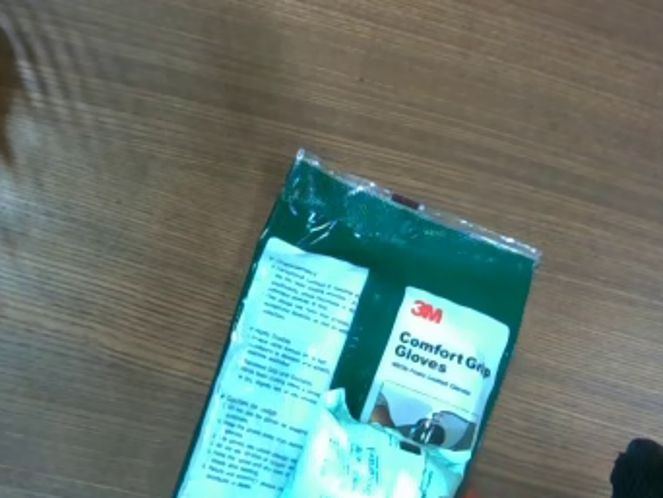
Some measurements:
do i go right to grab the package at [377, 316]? yep
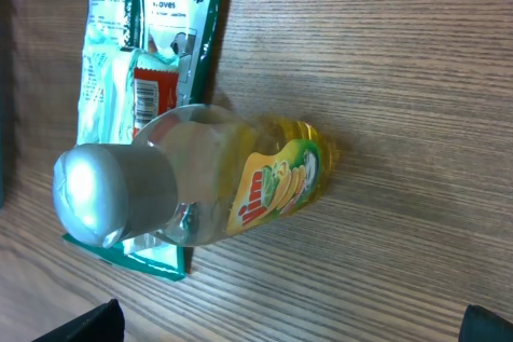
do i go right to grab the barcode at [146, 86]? nope
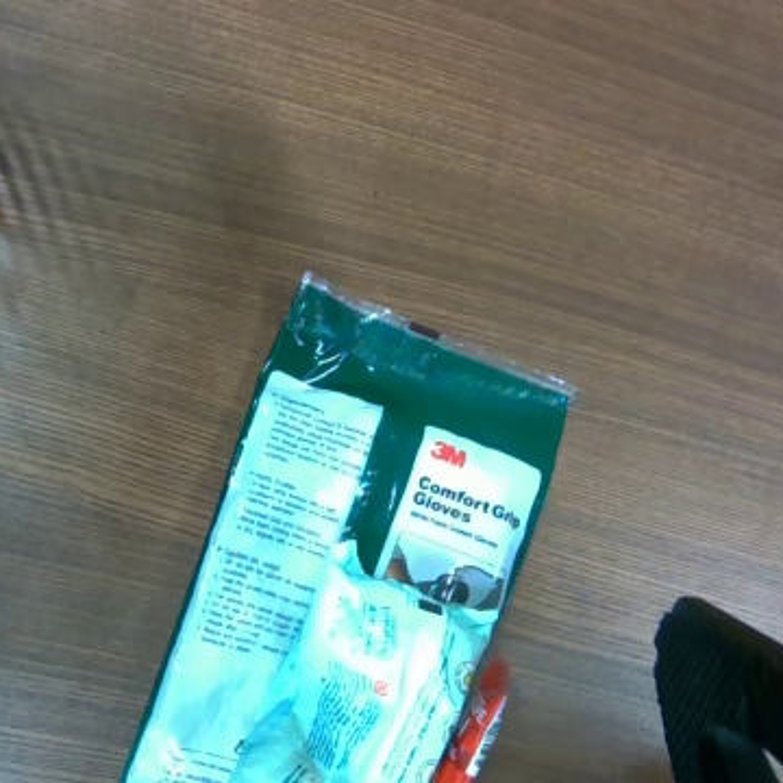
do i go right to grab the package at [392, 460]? yep
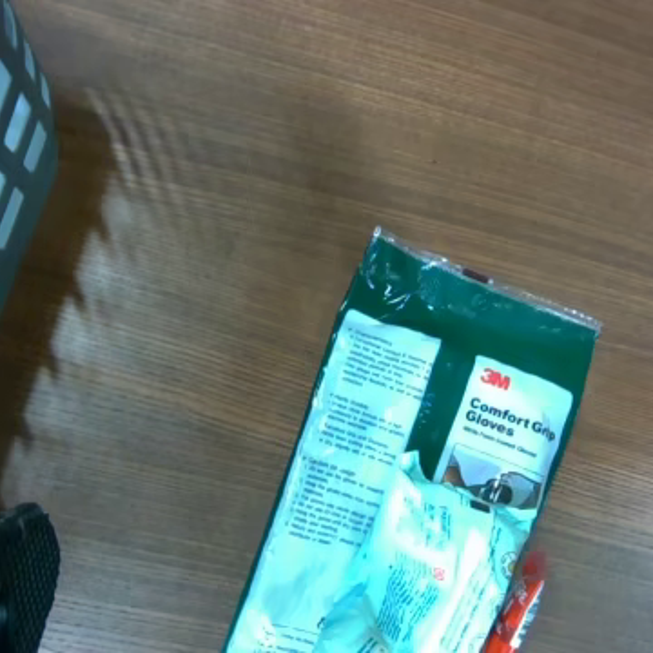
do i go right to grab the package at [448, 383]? yep
